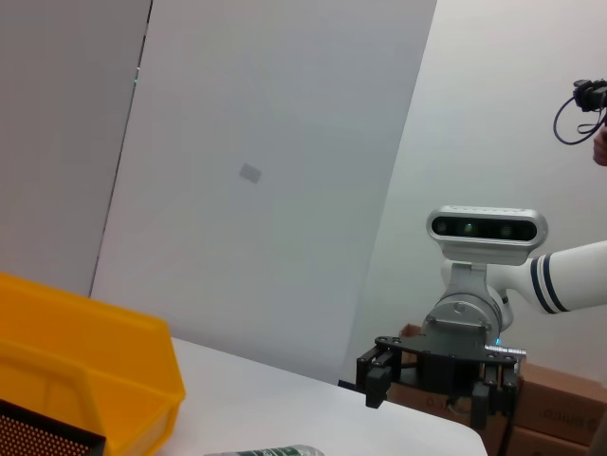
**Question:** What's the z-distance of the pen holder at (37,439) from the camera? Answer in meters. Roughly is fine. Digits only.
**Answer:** 0.3

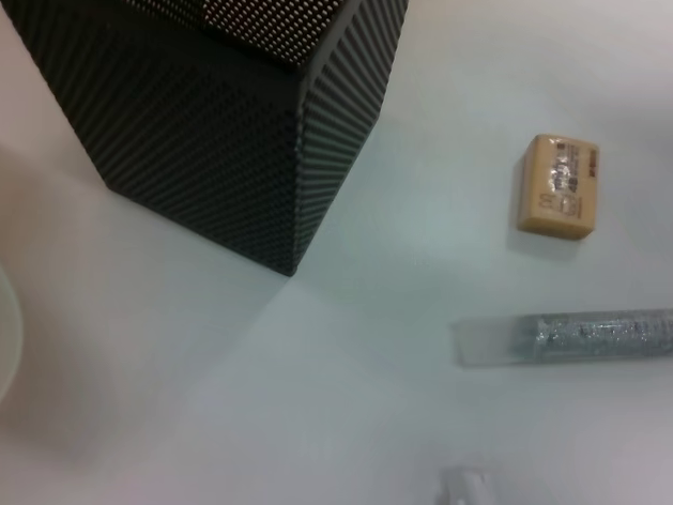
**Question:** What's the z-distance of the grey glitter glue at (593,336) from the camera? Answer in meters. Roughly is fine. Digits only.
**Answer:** 0.2

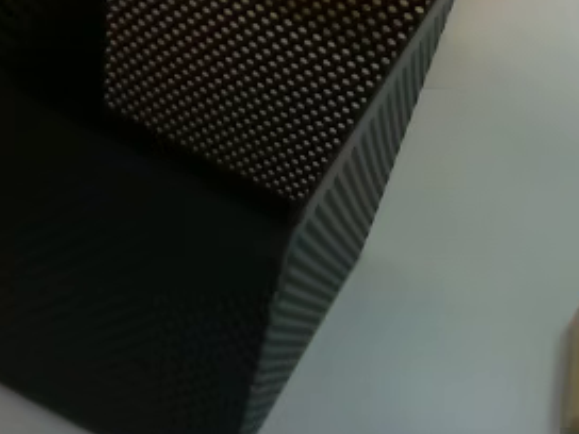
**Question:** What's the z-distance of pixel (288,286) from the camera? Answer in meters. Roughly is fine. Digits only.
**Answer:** 0.2

